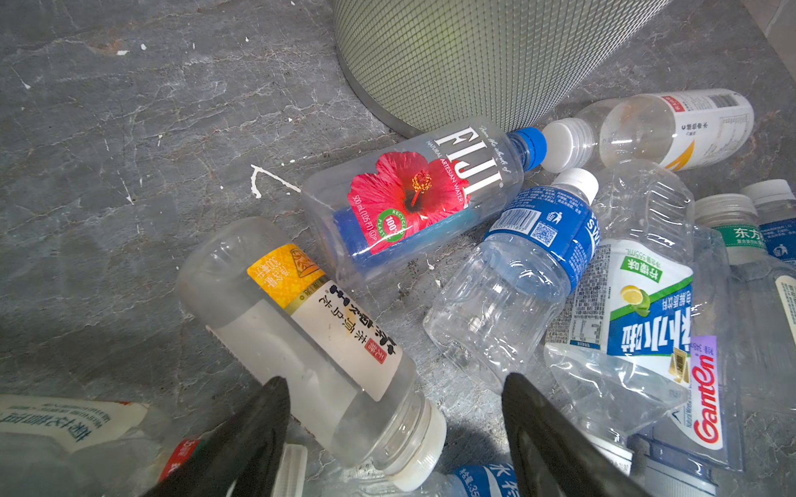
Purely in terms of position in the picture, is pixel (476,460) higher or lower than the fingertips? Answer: Lower.
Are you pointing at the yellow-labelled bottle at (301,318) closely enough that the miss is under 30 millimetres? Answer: No.
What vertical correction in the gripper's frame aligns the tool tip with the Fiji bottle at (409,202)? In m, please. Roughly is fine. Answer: Up 0.04 metres.
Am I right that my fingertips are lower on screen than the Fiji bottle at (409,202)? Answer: Yes.
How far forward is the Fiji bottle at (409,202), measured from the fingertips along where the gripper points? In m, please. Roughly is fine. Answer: 0.08 metres.
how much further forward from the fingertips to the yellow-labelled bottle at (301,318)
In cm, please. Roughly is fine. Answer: 4 centimetres.
